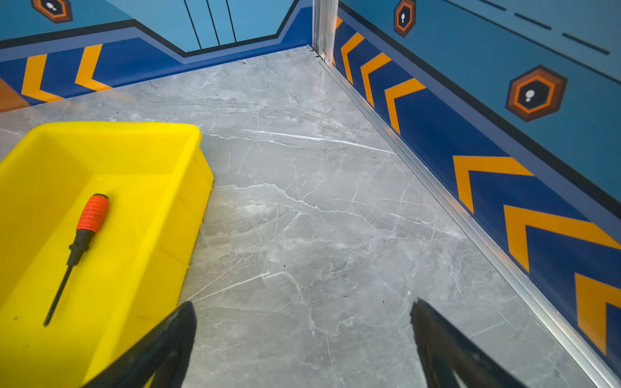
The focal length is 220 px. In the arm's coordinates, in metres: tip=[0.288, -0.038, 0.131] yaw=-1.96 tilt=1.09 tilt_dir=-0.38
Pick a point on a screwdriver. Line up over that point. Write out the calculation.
Screwdriver: pixel (93, 213)
Spot straight below the gripper: (303, 333)
Offset right in the image ≈ -0.230 m
Offset up in the image ≈ 0.107 m
Image right, in the arm's axes = (cos(yaw), sin(yaw)) = (cos(-1.96), sin(-1.96)) = (-0.379, -0.925)
Image up, in the arm's axes = (-sin(yaw), cos(yaw)) = (0.925, -0.379)
Move = offset right · image right + offset up · image up = -0.230 · (-0.379, -0.925) + 0.107 · (0.925, -0.379) = (0.186, 0.172) m
New position = tip + move = (0.288, -0.038) + (0.186, 0.172) = (0.474, 0.134) m
Distance to move = √(0.186² + 0.172²) = 0.253 m
Already lined up (within 0.02 m)? 0.253 ≥ 0.02, so no
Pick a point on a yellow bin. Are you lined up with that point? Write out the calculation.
Yellow bin: pixel (141, 163)
Spot straight below the gripper: (303, 333)
Offset right in the image ≈ -0.198 m
Offset up in the image ≈ 0.166 m
Image right, in the arm's axes = (cos(yaw), sin(yaw)) = (cos(-1.96), sin(-1.96)) = (-0.379, -0.925)
Image up, in the arm's axes = (-sin(yaw), cos(yaw)) = (0.925, -0.379)
Move = offset right · image right + offset up · image up = -0.198 · (-0.379, -0.925) + 0.166 · (0.925, -0.379) = (0.229, 0.120) m
New position = tip + move = (0.288, -0.038) + (0.229, 0.120) = (0.517, 0.082) m
Distance to move = √(0.229² + 0.120²) = 0.259 m
Lined up (within 0.02 m)? 0.259 ≥ 0.02, so no
